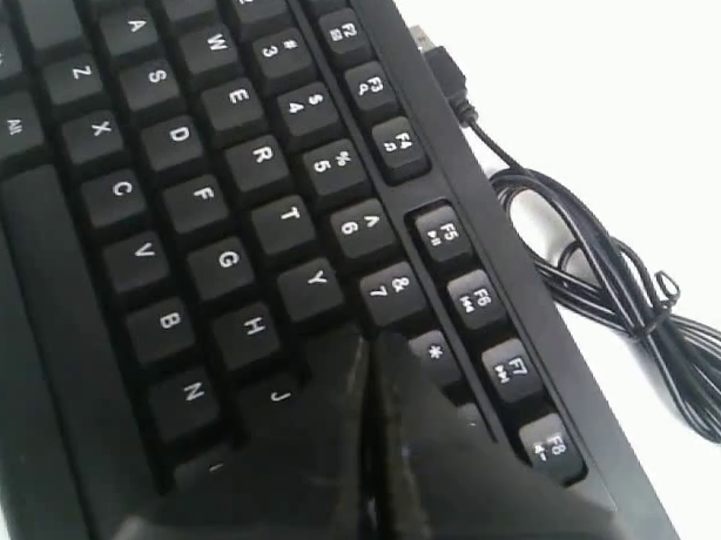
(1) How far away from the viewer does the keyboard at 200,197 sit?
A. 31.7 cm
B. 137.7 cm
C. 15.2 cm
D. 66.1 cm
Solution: C
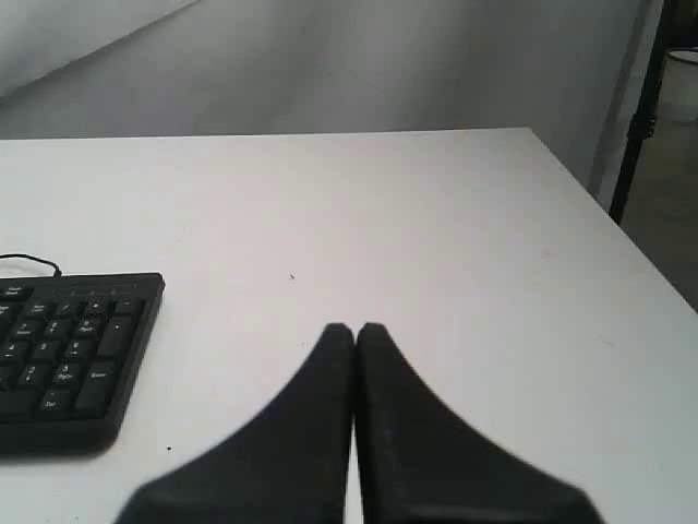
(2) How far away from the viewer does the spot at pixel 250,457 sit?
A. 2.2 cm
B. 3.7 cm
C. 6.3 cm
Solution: C
